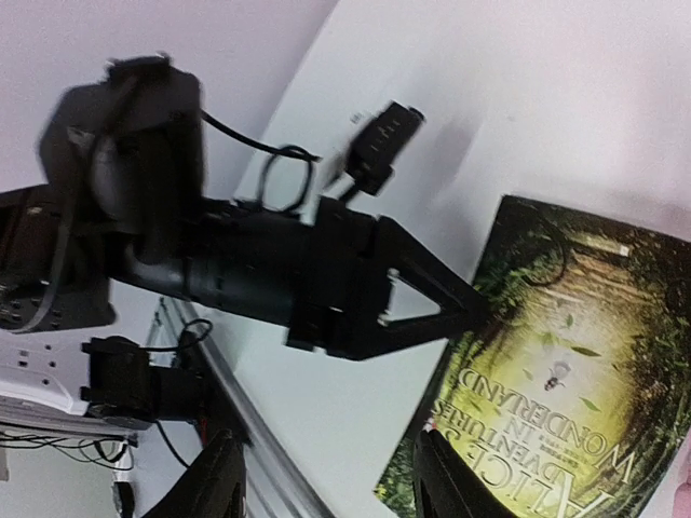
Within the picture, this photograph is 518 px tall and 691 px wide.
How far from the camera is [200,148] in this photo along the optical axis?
13.9 cm

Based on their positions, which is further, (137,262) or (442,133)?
(442,133)

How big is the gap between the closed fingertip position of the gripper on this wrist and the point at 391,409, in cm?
16.4

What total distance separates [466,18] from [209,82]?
32.5 cm

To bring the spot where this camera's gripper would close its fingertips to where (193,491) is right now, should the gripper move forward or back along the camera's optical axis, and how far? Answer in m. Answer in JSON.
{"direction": "back", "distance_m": 0.035}

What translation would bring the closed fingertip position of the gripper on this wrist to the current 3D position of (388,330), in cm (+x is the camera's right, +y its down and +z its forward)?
(2.1, -1.9, 7.2)

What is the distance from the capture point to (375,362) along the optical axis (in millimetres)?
265

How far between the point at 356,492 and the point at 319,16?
590 mm

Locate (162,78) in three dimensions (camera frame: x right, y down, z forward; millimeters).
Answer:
(-69, -71, 123)

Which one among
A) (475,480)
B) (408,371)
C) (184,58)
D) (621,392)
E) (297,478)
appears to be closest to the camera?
(475,480)

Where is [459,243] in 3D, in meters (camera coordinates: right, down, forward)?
(0.082, -0.011, 0.242)

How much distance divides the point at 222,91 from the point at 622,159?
456 millimetres

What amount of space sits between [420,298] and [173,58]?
411mm

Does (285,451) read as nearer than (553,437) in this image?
No

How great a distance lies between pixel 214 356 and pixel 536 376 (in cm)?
35.6

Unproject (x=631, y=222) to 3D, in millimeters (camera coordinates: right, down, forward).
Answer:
(163, -21, 162)

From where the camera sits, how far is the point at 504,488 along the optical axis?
0.159 metres

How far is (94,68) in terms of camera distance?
1.120 feet

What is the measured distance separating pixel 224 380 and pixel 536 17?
1.523 feet

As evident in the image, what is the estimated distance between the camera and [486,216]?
232 mm

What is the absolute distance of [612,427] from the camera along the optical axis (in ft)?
0.428

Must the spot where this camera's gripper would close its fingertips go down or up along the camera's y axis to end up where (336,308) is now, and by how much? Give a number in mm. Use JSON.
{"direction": "up", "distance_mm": 31}

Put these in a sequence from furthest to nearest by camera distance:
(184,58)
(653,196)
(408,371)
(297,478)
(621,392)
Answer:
(184,58) → (297,478) → (408,371) → (653,196) → (621,392)

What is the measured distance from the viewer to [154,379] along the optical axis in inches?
13.82

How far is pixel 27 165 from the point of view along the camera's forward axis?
0.333 m

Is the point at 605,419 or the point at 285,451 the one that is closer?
the point at 605,419

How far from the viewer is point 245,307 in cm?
17.4
